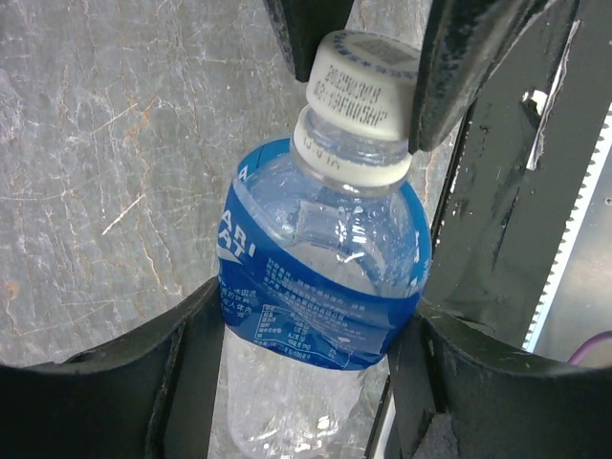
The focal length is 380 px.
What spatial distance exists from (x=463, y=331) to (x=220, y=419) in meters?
0.43

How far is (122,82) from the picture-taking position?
0.36 metres

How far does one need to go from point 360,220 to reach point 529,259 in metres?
0.33

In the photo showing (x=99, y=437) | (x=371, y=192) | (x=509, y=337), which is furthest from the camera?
(x=509, y=337)

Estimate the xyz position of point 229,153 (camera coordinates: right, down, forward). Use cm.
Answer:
(-8.0, -7.6, 36.6)

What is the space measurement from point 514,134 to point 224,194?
28.0 cm

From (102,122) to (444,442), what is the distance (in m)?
0.40

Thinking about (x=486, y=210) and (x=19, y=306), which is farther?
(x=19, y=306)

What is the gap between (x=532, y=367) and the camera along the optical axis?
66 mm

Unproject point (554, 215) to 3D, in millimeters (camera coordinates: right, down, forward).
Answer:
(231, -15, 353)

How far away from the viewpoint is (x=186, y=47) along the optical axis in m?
0.34

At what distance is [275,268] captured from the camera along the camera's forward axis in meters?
0.11

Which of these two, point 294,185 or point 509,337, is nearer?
point 294,185

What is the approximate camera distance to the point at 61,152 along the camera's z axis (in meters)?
0.38

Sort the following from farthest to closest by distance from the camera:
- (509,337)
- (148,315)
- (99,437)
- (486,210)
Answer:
(148,315) → (509,337) → (486,210) → (99,437)

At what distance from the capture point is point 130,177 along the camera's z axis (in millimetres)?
380

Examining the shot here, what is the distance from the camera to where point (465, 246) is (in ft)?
1.21

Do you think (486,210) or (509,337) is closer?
(486,210)

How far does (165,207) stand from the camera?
15.15 inches

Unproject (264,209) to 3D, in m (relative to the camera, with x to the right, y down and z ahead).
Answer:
(-0.013, -0.006, 0.101)

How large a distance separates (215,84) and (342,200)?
11.86 inches

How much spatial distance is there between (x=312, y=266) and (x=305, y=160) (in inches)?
1.10

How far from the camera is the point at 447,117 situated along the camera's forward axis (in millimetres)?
70
